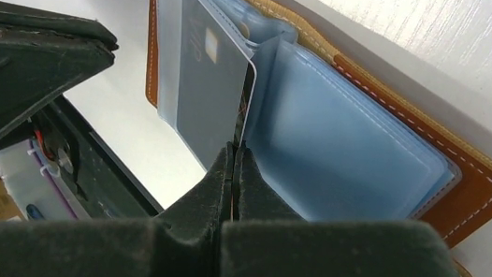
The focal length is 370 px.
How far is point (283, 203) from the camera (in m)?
0.089
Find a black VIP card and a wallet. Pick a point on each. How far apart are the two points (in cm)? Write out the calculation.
Black VIP card: pixel (217, 75), depth ≈ 13.8 cm
Wallet: pixel (242, 70), depth ≈ 12.2 cm
Difference across the image ≈ 1.0 cm
Depth difference = 13.8 - 12.2 = 1.6 cm
Distance = √(difference across the image² + depth difference²) = √(1.0² + 1.6²) = 1.9 cm
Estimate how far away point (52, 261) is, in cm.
3.2
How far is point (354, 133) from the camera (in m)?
0.104
